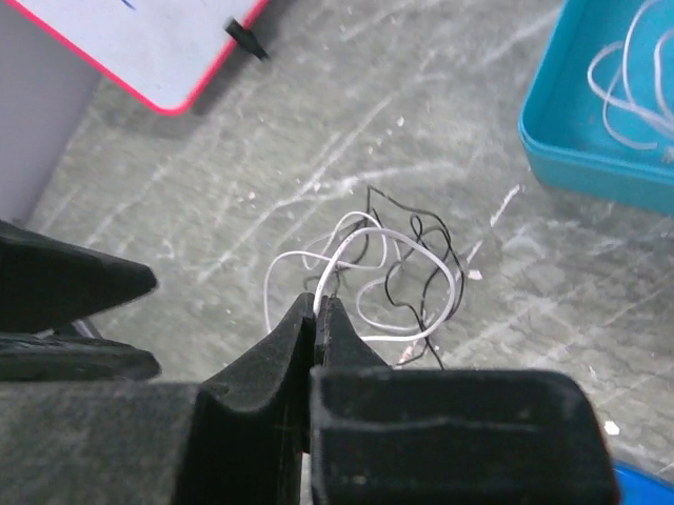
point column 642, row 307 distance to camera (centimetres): 25
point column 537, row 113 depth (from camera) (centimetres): 26
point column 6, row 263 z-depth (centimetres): 18
